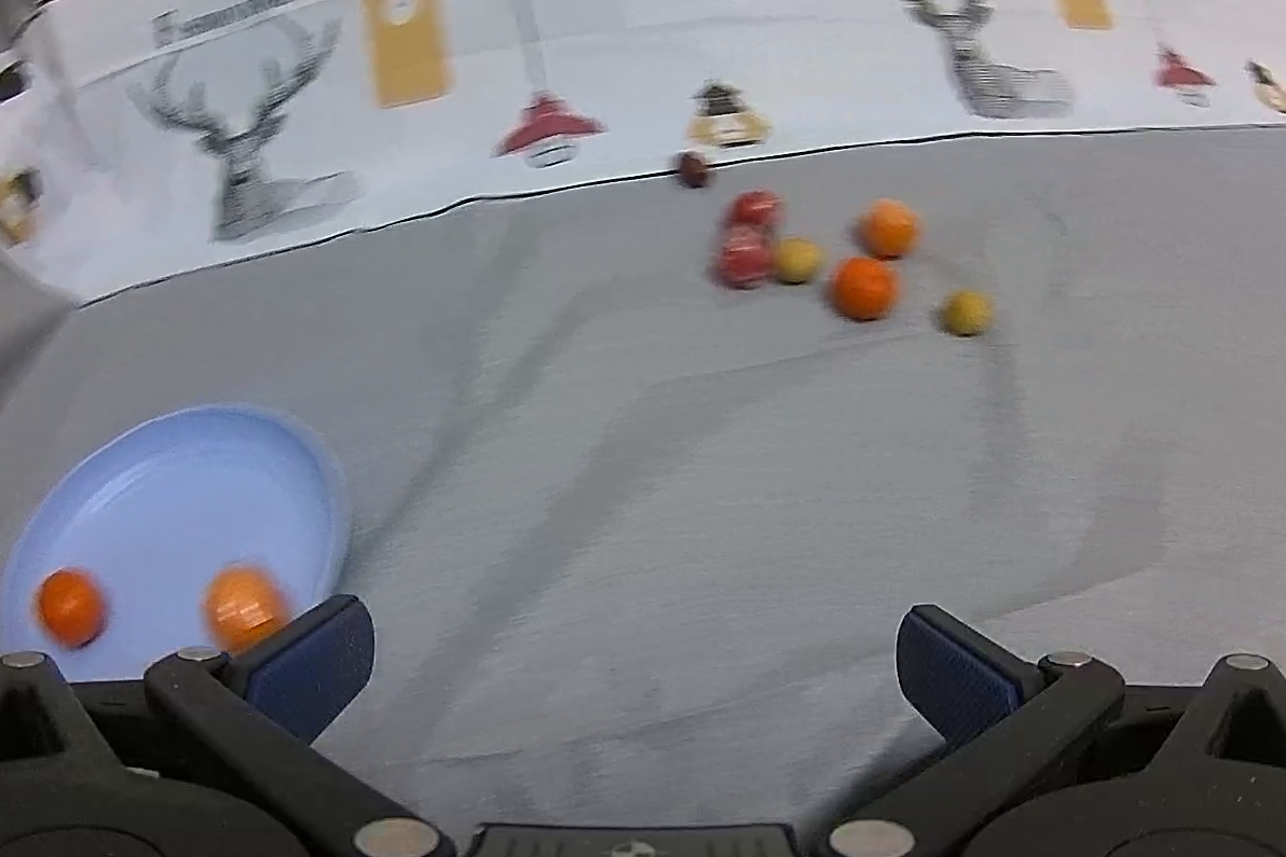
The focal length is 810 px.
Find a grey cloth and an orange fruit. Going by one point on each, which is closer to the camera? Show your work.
Grey cloth: pixel (653, 511), depth ~ 36.1 cm
Orange fruit: pixel (862, 287), depth ~ 43.9 cm
Depths: 36.1 < 43.9
Answer: grey cloth
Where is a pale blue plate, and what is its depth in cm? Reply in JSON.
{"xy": [197, 492], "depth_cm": 38.5}
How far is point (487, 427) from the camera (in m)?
0.410
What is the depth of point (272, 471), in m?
0.387
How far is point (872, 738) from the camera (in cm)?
27.4
